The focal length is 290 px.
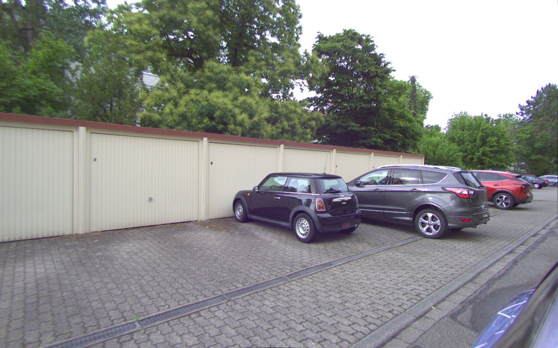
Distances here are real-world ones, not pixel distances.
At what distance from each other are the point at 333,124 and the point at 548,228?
14199mm

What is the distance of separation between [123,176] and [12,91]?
20.7 ft

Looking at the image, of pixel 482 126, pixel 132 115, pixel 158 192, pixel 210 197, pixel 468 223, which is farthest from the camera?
pixel 482 126

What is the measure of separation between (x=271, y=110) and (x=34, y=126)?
31.9 ft

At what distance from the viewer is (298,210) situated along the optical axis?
6.39 meters

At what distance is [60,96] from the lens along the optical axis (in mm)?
10421

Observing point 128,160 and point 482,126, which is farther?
point 482,126

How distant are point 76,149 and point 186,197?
270cm

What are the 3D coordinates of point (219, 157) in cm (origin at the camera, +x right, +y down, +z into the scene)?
(-163, -38, 844)

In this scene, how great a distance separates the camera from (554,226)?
8.13 meters

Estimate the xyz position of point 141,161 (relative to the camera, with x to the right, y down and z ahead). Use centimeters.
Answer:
(-328, -21, 706)

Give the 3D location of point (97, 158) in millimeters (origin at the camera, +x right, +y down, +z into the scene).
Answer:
(-4077, -264, 6620)

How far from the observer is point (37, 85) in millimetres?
9967

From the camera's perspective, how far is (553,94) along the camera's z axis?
4646cm

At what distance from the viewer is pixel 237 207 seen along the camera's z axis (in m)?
8.15

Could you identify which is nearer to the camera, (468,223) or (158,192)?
(468,223)

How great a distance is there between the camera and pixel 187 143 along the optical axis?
25.6ft

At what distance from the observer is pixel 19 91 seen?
395 inches

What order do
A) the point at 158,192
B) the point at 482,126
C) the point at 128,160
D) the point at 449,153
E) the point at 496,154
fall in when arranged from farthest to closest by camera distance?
the point at 496,154, the point at 482,126, the point at 449,153, the point at 158,192, the point at 128,160

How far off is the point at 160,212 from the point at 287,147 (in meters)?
4.79

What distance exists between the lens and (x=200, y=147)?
806 centimetres

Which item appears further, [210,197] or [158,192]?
[210,197]

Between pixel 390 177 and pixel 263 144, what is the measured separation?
13.2ft
